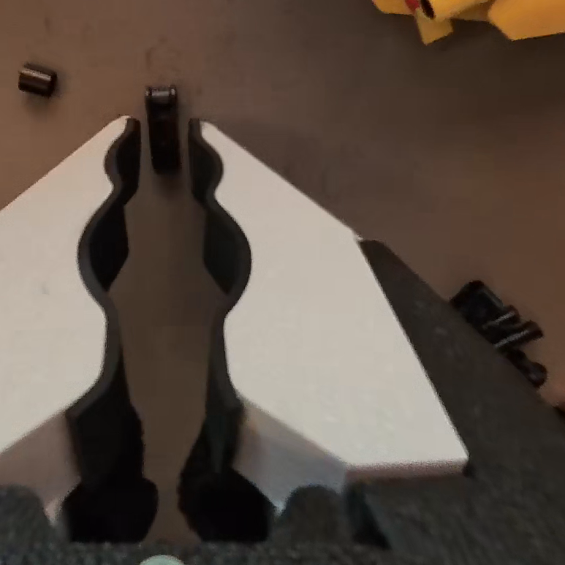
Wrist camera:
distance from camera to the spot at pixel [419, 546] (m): 0.06
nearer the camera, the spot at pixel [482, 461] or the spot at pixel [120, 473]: spot at pixel [482, 461]
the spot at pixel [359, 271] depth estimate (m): 0.09
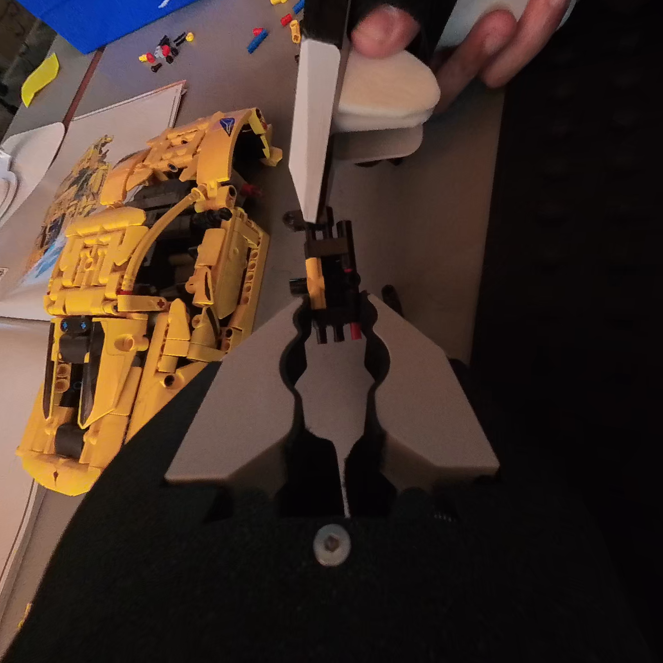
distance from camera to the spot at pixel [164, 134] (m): 0.24
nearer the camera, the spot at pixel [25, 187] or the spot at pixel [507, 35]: spot at pixel [507, 35]
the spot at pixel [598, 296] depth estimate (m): 0.12
